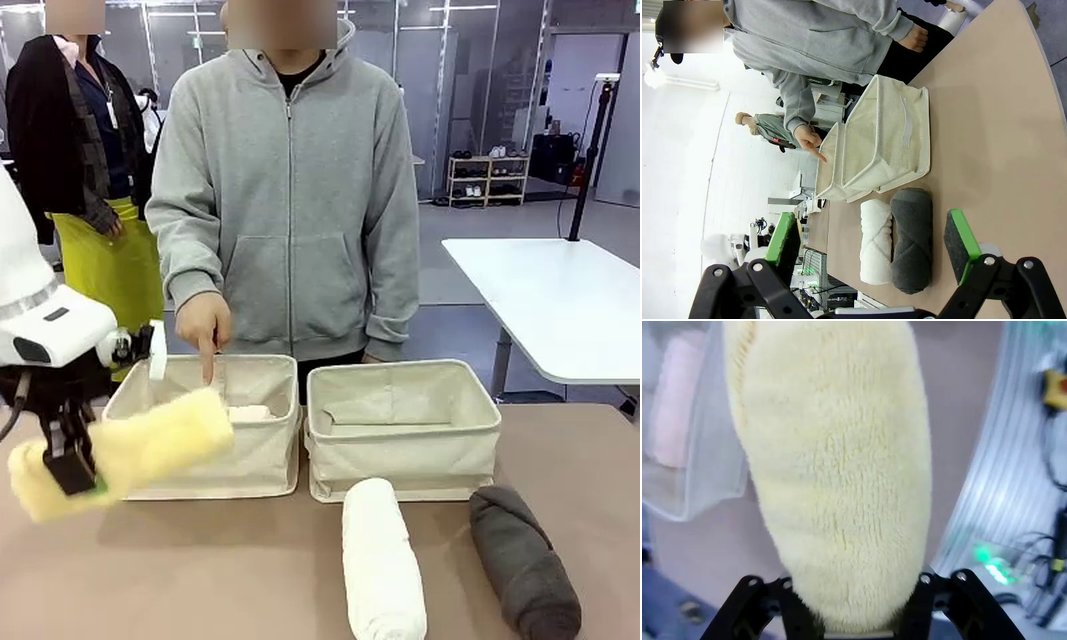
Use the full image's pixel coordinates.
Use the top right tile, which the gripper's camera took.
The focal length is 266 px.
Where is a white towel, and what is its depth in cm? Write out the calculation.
Position in the image: (876, 254)
Endpoints: (861, 241), (892, 242)
Size in pixels = √((892 - 861)² + (242 - 241)²) = 31 px
Real size ≈ 7.5 cm
Depth = focal length · real size / size in pixels = 266 · 7.5 / 31 = 64.4 cm
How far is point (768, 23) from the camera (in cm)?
63.3
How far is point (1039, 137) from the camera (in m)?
0.323
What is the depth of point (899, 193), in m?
0.538
